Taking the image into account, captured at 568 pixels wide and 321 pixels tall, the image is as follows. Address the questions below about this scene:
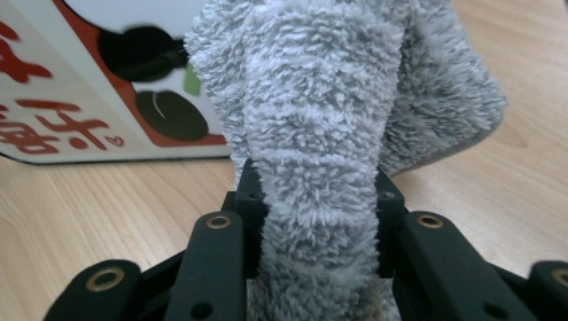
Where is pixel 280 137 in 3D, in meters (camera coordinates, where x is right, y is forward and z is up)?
(-0.001, 0.073, 0.006)

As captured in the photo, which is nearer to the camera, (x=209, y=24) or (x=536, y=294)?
(x=536, y=294)

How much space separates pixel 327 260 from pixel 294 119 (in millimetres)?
35

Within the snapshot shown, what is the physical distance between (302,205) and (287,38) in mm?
41

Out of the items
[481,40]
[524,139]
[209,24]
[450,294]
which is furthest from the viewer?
[481,40]

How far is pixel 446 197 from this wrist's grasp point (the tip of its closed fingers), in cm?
9.1

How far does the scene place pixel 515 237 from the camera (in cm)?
14.3

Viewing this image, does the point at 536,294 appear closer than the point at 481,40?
Yes

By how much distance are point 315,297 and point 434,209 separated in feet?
0.370

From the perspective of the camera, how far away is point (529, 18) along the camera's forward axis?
0.173 meters

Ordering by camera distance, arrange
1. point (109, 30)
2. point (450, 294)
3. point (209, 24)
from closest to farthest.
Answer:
1. point (450, 294)
2. point (209, 24)
3. point (109, 30)

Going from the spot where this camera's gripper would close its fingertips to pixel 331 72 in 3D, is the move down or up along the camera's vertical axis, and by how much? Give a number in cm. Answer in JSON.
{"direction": "up", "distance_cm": 2.8}

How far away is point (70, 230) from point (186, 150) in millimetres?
111

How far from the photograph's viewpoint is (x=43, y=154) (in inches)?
8.57

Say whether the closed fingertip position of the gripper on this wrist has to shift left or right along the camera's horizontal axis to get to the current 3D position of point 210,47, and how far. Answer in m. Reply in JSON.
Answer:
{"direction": "left", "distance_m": 0.030}

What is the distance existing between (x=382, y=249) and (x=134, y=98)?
0.473 feet

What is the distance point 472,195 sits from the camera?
15.3 centimetres

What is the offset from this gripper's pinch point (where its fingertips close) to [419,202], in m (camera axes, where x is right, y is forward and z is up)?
(0.066, 0.046, -0.017)

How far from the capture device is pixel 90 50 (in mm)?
133

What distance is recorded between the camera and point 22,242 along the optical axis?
219mm

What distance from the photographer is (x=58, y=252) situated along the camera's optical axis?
0.208m

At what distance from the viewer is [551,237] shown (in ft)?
0.456

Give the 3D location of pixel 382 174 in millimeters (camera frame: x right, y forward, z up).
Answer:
(31, 90, -4)

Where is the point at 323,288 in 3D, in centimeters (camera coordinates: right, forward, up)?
(1.0, 7.0, -3.1)

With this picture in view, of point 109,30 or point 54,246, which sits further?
point 54,246

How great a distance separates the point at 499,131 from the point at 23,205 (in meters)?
0.337

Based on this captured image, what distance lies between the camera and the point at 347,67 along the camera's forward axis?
0.229ft
